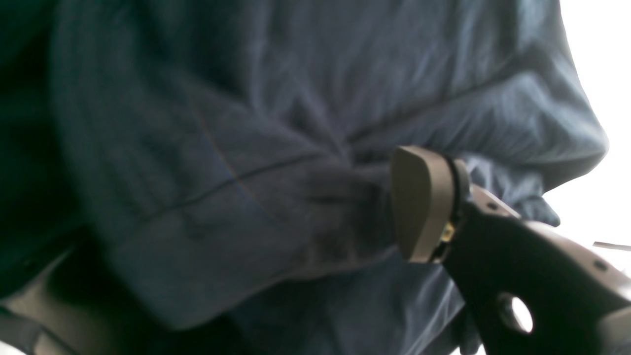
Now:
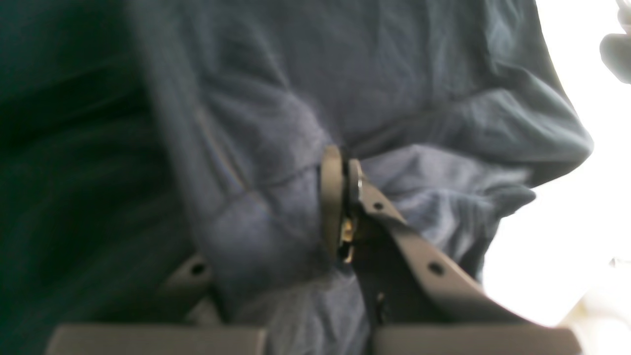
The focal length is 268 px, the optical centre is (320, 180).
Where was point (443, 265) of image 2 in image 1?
on the gripper
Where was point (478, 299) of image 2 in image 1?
on the gripper
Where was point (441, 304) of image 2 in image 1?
on the gripper
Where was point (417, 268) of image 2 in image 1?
on the gripper
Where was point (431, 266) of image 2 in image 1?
on the gripper
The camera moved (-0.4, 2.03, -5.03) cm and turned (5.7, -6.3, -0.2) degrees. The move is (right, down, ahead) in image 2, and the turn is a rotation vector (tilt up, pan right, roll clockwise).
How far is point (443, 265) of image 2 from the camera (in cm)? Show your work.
Match in image 1: it moves with the camera, so can't triangulate
Depth: about 6.3 cm
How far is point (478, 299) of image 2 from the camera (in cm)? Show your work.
Match in image 1: it moves with the camera, so can't triangulate
Depth: about 5.3 cm
